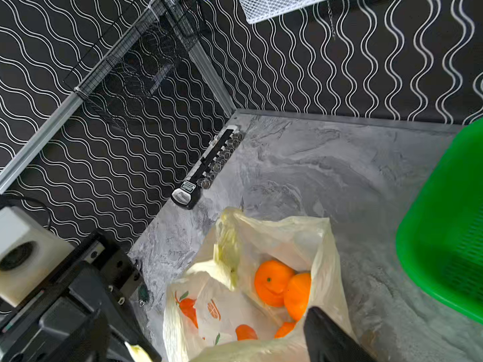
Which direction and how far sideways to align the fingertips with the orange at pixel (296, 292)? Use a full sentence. To line the gripper up with the orange at pixel (296, 292), it needs to move 13.4 cm right.
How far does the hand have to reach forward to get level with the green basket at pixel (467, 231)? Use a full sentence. The forward distance from the fingertips along the approach axis to the green basket is 20.8 cm.
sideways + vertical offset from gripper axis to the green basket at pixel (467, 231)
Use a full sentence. In the end effector's frame, pointing the fingers straight at the green basket at pixel (467, 231) calls for a shift of 37.4 cm right and 10.1 cm down.
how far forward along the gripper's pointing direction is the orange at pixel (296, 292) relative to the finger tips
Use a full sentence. In the gripper's forward direction, the gap from the tips to the orange at pixel (296, 292) measures 18.4 cm.
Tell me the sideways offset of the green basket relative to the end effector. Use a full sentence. The side-to-side move that centers the gripper on the green basket is 37.4 cm right.
